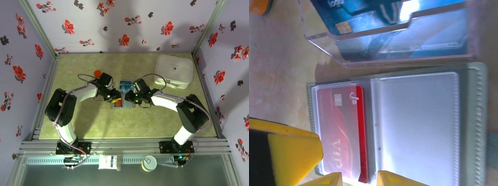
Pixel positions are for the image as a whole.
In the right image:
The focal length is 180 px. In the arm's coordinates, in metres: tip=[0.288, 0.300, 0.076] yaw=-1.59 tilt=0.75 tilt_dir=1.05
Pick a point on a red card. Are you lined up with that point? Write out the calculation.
Red card: at (341, 132)
Going straight down, the gripper lands at: (403, 153)
Gap right in the picture ~ -0.060 m
Gap up in the picture ~ 0.009 m
Picture right, in the arm's axes = (cos(yaw), sin(yaw)) = (cos(-1.59), sin(-1.59)) = (-0.019, -1.000)
Picture up, in the arm's axes = (-sin(yaw), cos(yaw)) = (1.000, -0.019)
Move = gap right * picture right + gap up * picture up = -0.060 * (-0.019, -1.000) + 0.009 * (1.000, -0.019) = (0.010, 0.060) m
New position = tip + move = (0.288, 0.300) + (0.010, 0.060) = (0.298, 0.360) m
Length of the move = sqrt(0.010**2 + 0.060**2) = 0.061 m
Lined up (within 0.02 m)? 0.061 >= 0.02, so no
